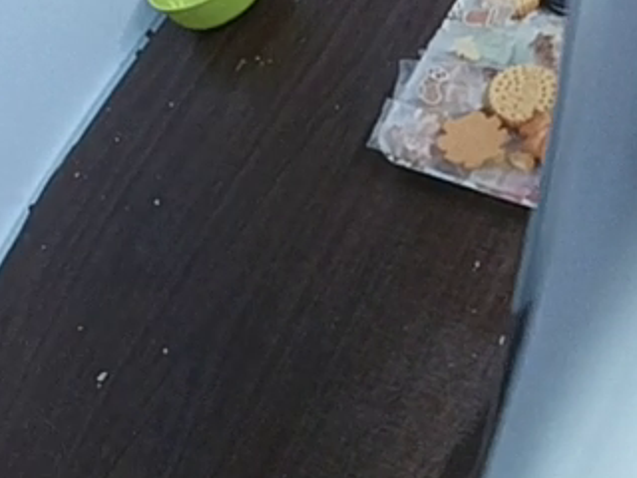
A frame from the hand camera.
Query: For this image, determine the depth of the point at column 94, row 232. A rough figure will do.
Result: 52 centimeters
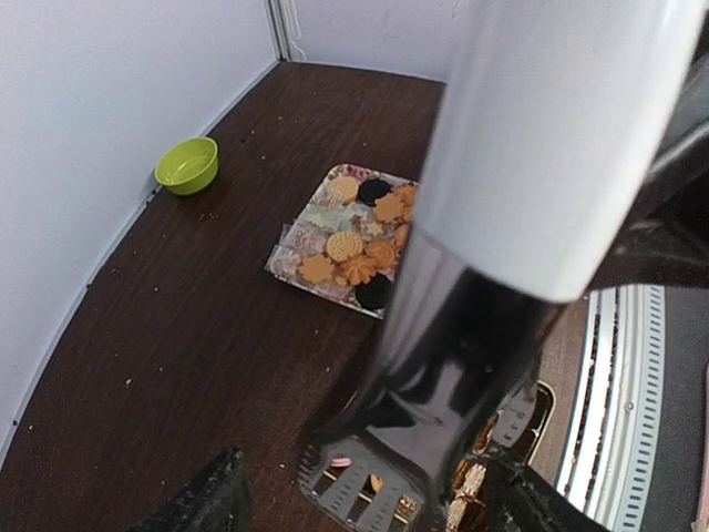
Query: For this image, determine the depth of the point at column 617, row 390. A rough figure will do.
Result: 37 centimeters
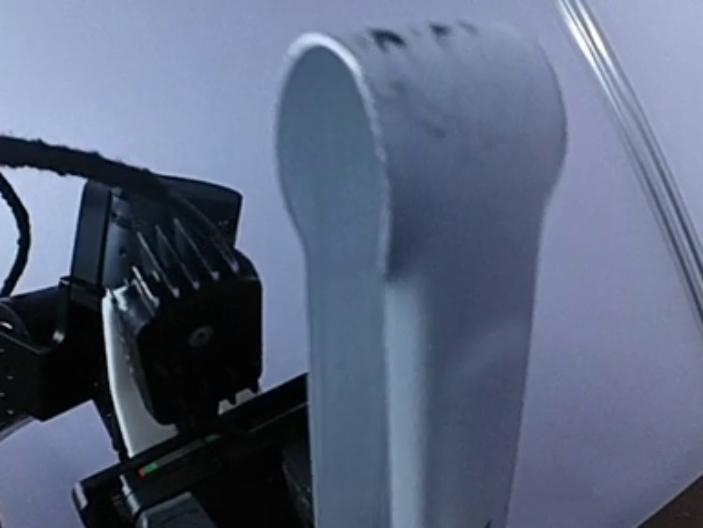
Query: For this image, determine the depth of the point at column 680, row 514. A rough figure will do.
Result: 59 centimeters
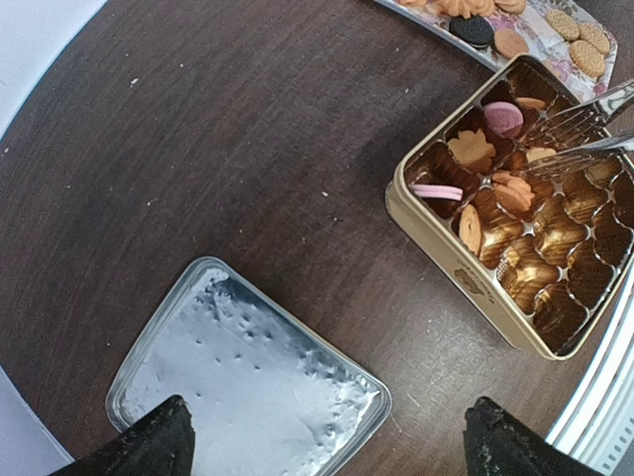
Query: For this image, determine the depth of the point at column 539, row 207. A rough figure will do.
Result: 20 centimeters
